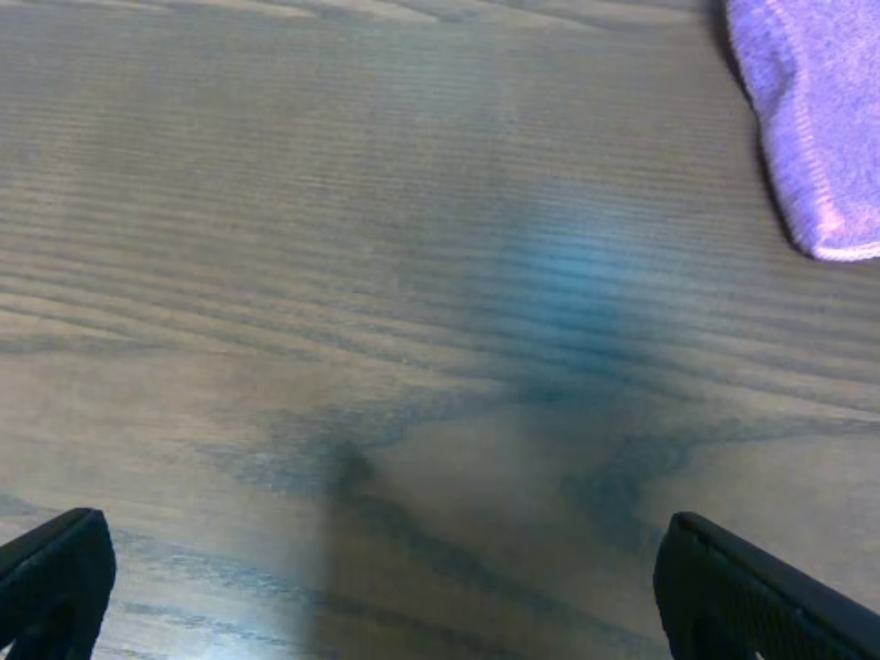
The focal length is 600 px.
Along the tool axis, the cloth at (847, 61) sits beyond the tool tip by 0.190 m.
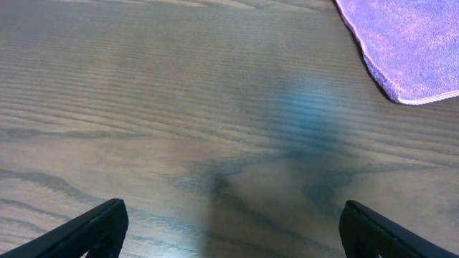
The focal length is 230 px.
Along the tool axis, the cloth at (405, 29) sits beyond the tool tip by 0.201 m.
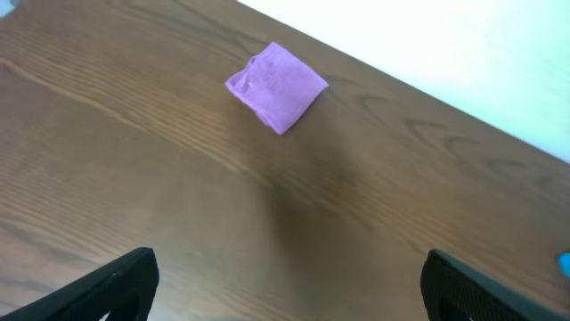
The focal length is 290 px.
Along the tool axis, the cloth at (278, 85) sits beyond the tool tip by 0.429 m.
